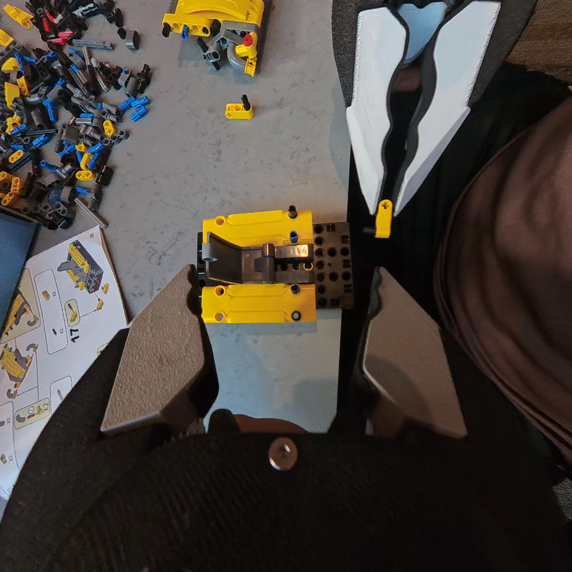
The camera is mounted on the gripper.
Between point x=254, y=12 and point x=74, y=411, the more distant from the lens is point x=254, y=12.
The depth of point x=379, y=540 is 3.9 centimetres.
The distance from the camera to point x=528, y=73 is 26.3 centimetres.
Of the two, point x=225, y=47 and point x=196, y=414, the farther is point x=225, y=47.
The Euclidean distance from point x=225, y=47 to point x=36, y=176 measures 20.5 centimetres.
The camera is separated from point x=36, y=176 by 22.0 centimetres.
